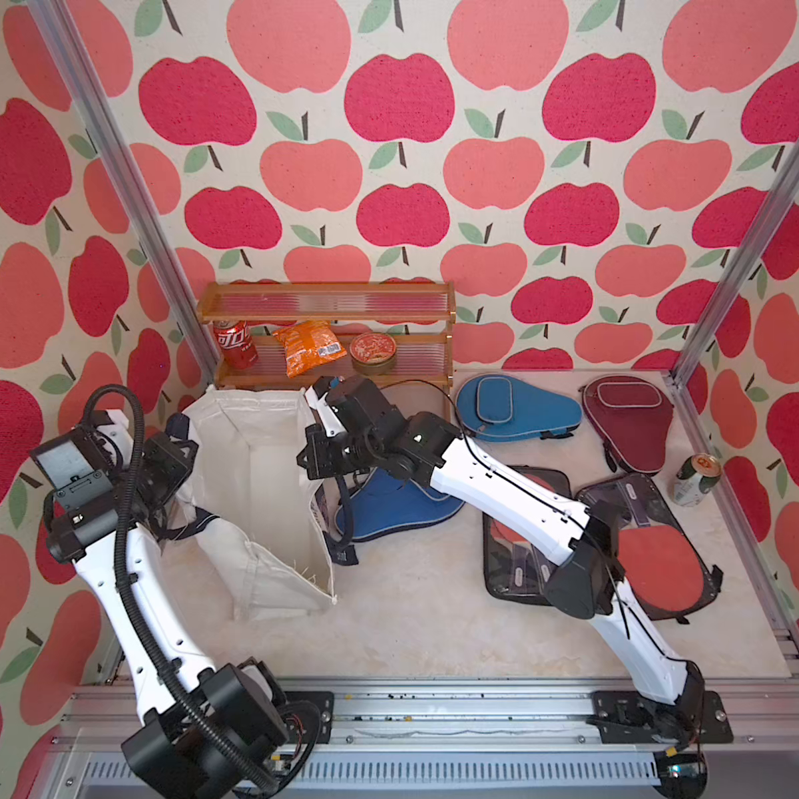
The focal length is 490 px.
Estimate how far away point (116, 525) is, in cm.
47.6
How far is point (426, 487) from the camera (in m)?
0.597
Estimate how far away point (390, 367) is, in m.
1.016
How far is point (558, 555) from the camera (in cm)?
54.2
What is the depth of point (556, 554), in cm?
53.9
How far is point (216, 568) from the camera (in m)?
0.698
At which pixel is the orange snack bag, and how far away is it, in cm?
(308, 345), 100.6 cm
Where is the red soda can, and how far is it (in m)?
(234, 339), 0.957 m
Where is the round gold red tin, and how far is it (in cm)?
(371, 354), 100.3 cm
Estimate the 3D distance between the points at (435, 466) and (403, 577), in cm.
41.7
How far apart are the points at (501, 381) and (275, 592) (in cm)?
68.5
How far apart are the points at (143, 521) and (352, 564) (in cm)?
44.5
